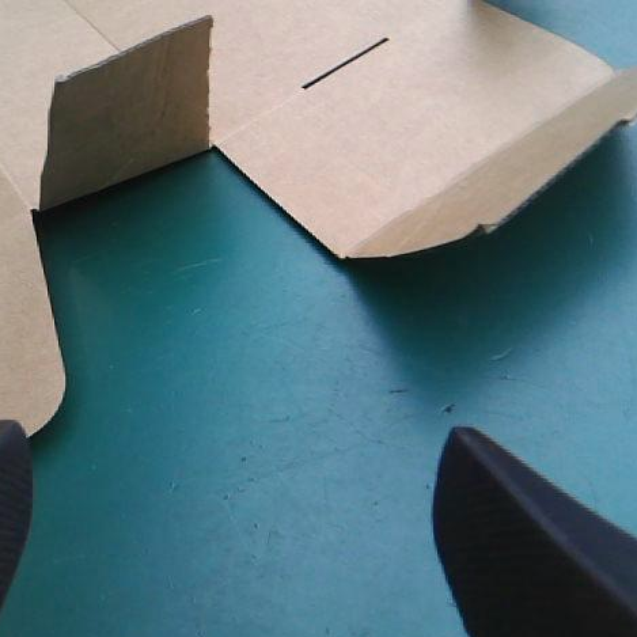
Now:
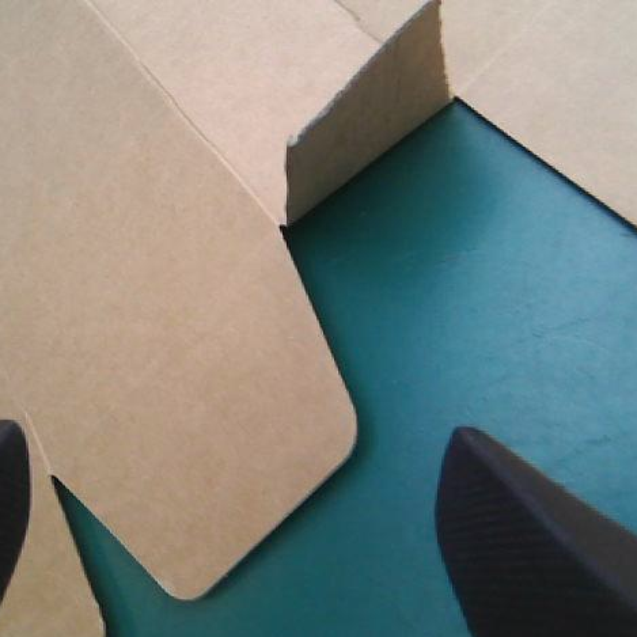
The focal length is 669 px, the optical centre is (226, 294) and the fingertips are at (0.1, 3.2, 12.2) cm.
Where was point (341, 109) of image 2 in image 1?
[113, 75]
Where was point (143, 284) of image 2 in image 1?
out of view
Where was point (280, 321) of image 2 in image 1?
[9, 294]
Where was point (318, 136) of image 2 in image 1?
[87, 92]
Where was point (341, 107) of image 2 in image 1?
[113, 74]
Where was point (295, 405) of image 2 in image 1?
[3, 374]
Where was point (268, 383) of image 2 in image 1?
out of view
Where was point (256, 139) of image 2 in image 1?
[27, 140]
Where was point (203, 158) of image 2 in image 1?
out of view
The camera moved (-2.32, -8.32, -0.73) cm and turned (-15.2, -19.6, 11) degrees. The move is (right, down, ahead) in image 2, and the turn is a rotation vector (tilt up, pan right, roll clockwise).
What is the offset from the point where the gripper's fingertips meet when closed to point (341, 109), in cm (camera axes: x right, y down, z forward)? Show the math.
In image 1: (113, 75)
Lens distortion: small
Without the rotation = (113, 75) rotated by (15.2, 19.6, -11) degrees = (281, -135)
Disparity in y = -135 - 109 = -244 px
Pixels from centre = -135 - 294 = -429 px
Depth = (focal length * move down - pixels from centre * move ahead) / disparity = (669 * (-8.32) - (-429) * (-0.73)) / (-244) = (-5566.08 - 313.17) / (-244) = -5879.25 / (-244) = 24.1 cm
Right of the camera = (x - centre x) * depth / focal length = (341 - 226) * 24.1 / 669 = 4.1 cm
Down from the camera = (y - centre y) * depth / focal length = (109 - 294) * 24.1 / 669 = -6.7 cm
From the fingertips = (right, down, depth) - fingertips = (4.1, -6.7, 24.1) - (0.1, 3.2, 12.2) = (4.0, -9.9, 11.9) cm
Between the fingers? no
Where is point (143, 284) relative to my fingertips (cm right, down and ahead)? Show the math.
In image 1: out of view, so can't triangulate
Depth by eye ≈ 35.8 cm
Right of the camera = (x - centre x) * depth / focal length = (143 - 226) * 35.8 / 669 = -4.4 cm
Down from the camera = (y - centre y) * depth / focal length = (284 - 294) * 35.8 / 669 = -0.5 cm
From the fingertips = (right, down, depth) - fingertips = (-4.4, -0.5, 35.8) - (0.1, 3.2, 12.2) = (-4.5, -3.7, 23.6) cm
Between the fingers? no
